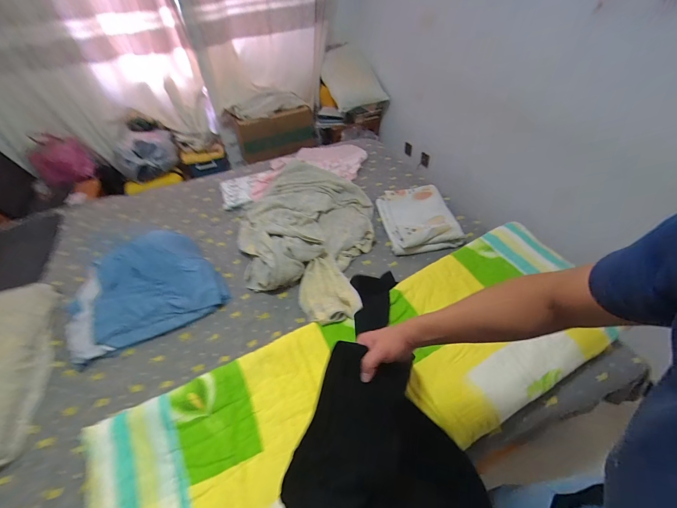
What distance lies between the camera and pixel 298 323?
43.26 inches

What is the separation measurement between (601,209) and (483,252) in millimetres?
1017

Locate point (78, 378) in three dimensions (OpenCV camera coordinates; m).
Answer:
(-0.886, 0.424, 1.010)

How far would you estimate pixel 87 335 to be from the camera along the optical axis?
3.565 ft

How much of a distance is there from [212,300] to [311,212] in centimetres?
64.6

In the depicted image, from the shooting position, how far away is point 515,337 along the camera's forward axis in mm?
480

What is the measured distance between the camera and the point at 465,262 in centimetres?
112.5

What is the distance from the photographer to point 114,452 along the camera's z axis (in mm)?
726

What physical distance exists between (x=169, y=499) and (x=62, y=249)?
1552mm

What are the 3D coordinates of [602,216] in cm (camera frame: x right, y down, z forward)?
(144.7, -20.6, 163.6)

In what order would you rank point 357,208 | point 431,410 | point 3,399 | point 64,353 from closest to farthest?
point 431,410
point 3,399
point 64,353
point 357,208

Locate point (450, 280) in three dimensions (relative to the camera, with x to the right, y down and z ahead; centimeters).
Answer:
(39.2, 9.1, 104.5)

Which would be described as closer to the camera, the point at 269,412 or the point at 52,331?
the point at 269,412

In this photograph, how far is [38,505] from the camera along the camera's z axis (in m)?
0.766

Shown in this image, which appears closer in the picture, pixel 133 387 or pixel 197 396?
pixel 197 396

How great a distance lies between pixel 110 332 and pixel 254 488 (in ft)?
2.695

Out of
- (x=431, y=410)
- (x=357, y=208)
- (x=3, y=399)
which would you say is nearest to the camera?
(x=431, y=410)

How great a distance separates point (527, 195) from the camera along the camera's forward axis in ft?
5.343

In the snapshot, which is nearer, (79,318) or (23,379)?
(23,379)

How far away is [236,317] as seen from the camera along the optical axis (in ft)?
3.732

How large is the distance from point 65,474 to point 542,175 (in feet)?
7.249

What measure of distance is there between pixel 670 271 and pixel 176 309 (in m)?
1.290

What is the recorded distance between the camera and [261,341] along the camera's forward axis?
3.458 ft
